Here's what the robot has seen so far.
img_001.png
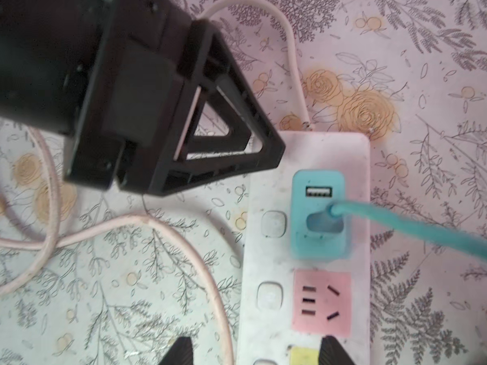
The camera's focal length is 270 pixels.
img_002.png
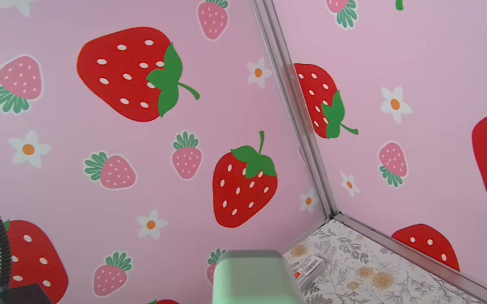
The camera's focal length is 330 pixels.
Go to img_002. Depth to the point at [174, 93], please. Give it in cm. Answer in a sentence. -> From where the picture was taken, the point at [174, 93] is about 70.2 cm away.
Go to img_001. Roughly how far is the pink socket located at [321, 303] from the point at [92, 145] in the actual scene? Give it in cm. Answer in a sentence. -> The real-world distance between the pink socket located at [321, 303] and the point at [92, 145] is approximately 14.2 cm.
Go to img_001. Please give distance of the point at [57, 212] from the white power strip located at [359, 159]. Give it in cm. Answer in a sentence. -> The white power strip located at [359, 159] lies at a distance from the point at [57, 212] of about 22.4 cm.
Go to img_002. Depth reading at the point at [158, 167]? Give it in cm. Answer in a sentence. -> The camera sees the point at [158, 167] at a depth of 71.2 cm.
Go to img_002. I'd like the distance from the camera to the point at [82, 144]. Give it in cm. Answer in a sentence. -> From the lens, the point at [82, 144] is about 65.1 cm away.
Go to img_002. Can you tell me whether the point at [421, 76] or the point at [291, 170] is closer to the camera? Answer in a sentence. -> Between the point at [421, 76] and the point at [291, 170], the one more in the foreground is the point at [421, 76].
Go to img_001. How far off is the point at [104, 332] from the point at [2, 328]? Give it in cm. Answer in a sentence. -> From the point at [2, 328] to the point at [104, 332] it is 8.8 cm.
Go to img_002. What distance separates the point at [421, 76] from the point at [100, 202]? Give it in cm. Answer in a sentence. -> The actual distance between the point at [421, 76] and the point at [100, 202] is close to 61.2 cm.
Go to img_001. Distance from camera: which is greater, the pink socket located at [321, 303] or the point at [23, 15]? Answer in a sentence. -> Comparing the pink socket located at [321, 303] with the point at [23, 15], the object at greater depth is the pink socket located at [321, 303].
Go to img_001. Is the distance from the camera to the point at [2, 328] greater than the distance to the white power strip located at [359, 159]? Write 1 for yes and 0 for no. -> 1
